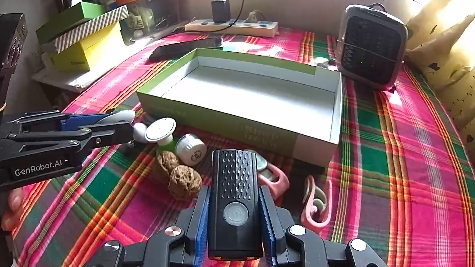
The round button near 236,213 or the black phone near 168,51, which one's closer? The round button
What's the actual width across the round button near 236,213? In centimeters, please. 1.2 cm
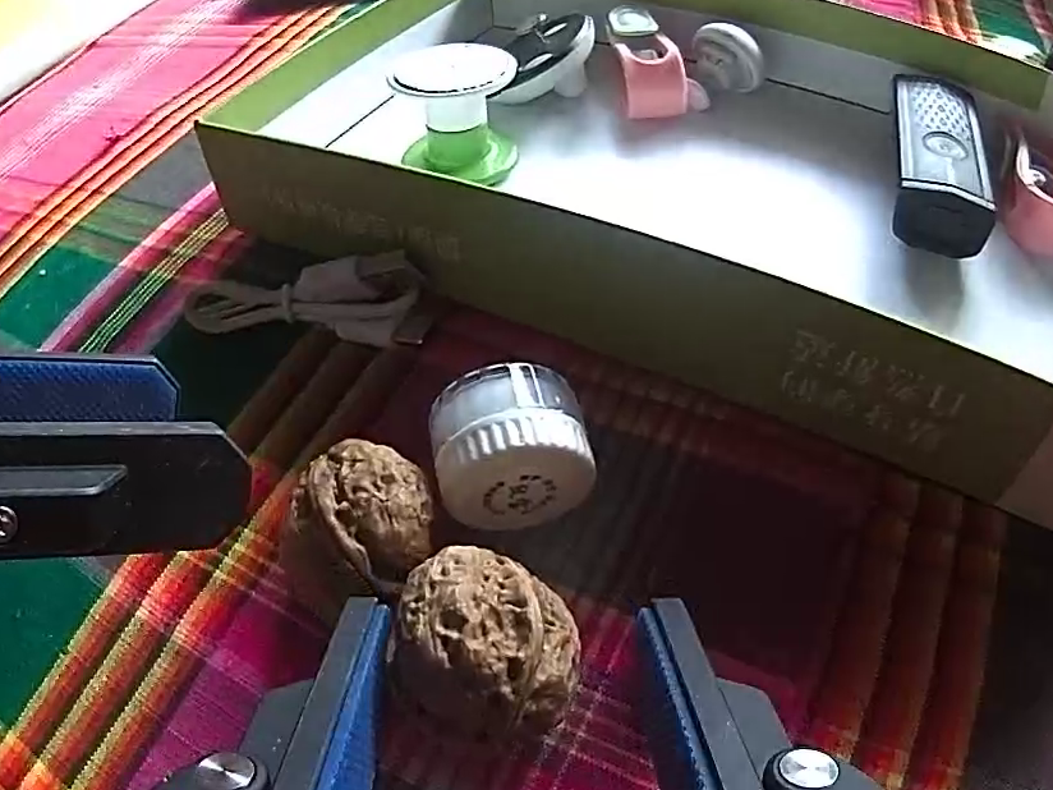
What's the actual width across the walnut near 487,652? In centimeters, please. 2.5 cm
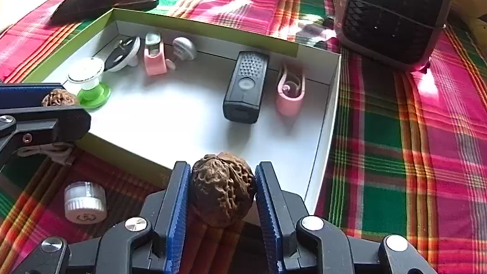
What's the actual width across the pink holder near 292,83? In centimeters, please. 2.3 cm
